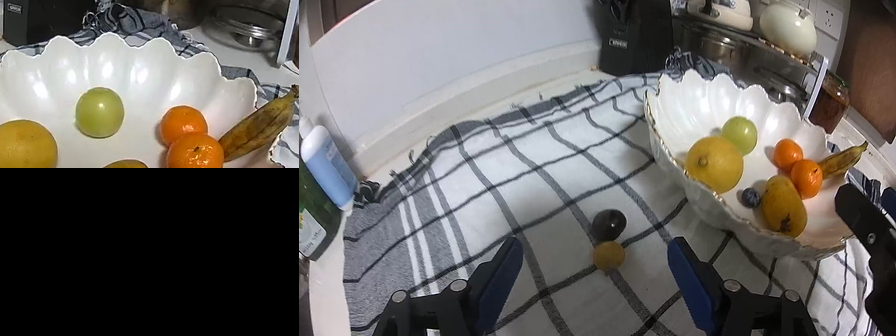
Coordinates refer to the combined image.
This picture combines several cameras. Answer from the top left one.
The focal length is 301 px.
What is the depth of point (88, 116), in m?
0.28
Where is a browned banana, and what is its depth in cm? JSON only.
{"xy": [257, 129], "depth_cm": 20.3}
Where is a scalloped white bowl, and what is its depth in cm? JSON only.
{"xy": [111, 60], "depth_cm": 35.5}
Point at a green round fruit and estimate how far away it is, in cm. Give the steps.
Location: (99, 111)
Endpoints: (94, 138), (104, 88)
Size in pixels = sqrt((104 - 94)^2 + (138 - 88)^2) = 51 px
Actual size: about 5.0 cm
Depth = focal length * actual size / size in pixels = 301 * 5.0 / 51 = 29.5 cm
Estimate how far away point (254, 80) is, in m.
0.37
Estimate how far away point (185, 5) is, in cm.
54.0
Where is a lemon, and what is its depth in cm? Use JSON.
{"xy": [20, 152], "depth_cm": 21.3}
